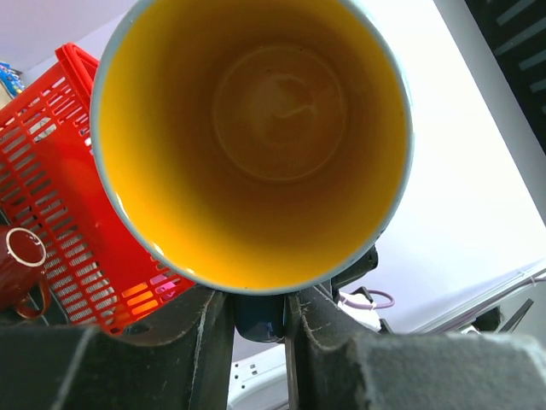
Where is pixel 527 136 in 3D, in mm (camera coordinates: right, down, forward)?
(1605, -460, 2116)

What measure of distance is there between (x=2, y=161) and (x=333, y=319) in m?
0.594

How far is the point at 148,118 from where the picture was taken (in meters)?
0.105

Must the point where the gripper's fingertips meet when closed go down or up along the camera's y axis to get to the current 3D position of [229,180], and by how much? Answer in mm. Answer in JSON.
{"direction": "up", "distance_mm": 36}

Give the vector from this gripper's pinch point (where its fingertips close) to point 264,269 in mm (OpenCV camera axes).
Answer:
(4, -6, -50)

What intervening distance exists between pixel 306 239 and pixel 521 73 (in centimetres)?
253.8

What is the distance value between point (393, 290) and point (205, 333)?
81.5 cm

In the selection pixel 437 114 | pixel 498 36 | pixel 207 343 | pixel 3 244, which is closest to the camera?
pixel 207 343

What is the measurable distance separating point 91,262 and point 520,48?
2455mm

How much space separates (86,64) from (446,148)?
74.6cm

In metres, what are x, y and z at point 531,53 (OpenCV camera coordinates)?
(1.461, -0.888, 1.897)

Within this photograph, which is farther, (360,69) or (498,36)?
(498,36)

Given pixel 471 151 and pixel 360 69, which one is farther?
pixel 471 151

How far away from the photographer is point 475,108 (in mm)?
766

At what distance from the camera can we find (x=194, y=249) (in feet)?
0.324

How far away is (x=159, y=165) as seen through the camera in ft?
0.360

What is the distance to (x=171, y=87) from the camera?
113mm

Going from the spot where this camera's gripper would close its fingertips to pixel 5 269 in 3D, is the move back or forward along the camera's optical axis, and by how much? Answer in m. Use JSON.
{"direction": "forward", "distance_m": 0.241}

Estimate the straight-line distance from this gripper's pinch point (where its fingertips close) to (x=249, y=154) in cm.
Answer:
5.0

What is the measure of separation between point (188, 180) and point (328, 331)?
0.077m

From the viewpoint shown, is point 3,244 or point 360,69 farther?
point 3,244

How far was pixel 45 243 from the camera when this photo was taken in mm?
496

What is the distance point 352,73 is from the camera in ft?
0.369

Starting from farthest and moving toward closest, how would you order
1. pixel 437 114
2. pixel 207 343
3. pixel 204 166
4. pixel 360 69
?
pixel 437 114 → pixel 204 166 → pixel 360 69 → pixel 207 343

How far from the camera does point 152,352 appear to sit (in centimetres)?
4.5

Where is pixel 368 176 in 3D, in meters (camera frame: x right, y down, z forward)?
(0.029, -0.010, 0.107)

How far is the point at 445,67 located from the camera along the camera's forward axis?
76.0cm
